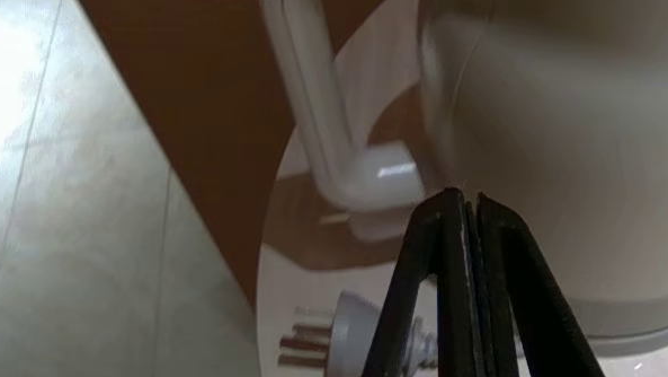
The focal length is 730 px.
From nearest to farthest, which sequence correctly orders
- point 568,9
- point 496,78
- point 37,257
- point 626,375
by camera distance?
1. point 568,9
2. point 496,78
3. point 626,375
4. point 37,257

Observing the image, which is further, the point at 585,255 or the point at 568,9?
the point at 585,255

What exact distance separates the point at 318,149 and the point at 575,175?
90 mm

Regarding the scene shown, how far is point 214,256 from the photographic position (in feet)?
4.258

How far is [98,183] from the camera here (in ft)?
4.761

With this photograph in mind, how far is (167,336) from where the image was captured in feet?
3.987

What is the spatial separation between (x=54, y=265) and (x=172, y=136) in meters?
0.745

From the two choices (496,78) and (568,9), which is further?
(496,78)

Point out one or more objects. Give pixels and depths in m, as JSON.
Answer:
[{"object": "kettle", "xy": [635, 61], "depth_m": 0.188}]

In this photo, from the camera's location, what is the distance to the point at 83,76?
165.5 cm

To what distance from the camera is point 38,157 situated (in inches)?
60.00

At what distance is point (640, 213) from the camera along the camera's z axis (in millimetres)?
219

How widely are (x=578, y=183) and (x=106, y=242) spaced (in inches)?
48.75

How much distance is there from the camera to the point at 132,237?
1354 millimetres

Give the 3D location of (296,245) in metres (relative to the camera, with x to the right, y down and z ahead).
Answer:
(-0.017, 0.028, 0.356)

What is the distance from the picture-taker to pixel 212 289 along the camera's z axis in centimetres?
125.6

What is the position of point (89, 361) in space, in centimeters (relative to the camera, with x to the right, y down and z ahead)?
(-39.1, 28.1, 121.2)

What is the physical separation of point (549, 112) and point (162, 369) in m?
1.074
